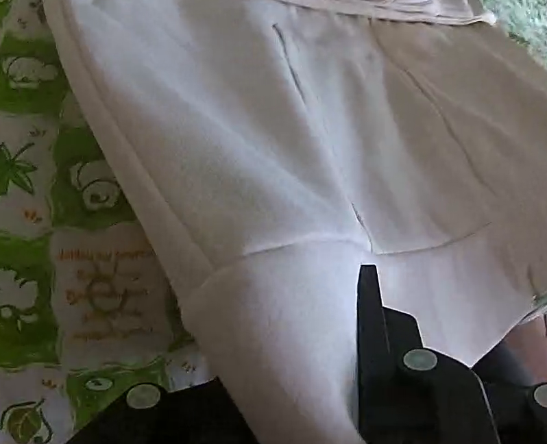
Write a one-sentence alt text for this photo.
A pale garment with visible seams lies over a patterned green and white fabric, with black gripper parts at the bottom edge.
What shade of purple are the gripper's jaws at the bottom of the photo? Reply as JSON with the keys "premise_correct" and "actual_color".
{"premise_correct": false, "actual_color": "black"}
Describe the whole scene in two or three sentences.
A plain, off-white garment with long seams fills most of the view. Beneath it on the left is a green and pale fabric printed with cartoon animals, leaves and a sun. Dark gripper parts with round, light grey-green spots reach in from the bottom.
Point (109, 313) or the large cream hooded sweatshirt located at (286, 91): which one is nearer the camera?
Point (109, 313)
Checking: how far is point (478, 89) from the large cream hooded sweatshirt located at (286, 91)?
About 20.6 cm
